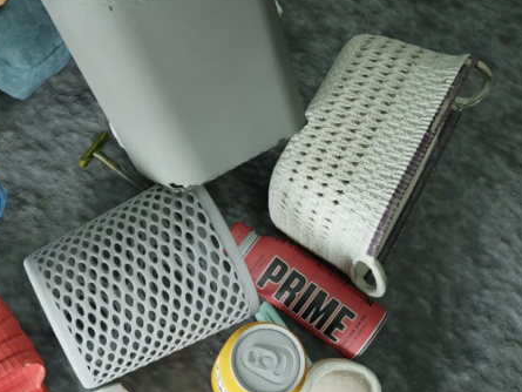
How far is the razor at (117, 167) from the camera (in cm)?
114.5
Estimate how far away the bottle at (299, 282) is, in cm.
108.9
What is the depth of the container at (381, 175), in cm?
107.4
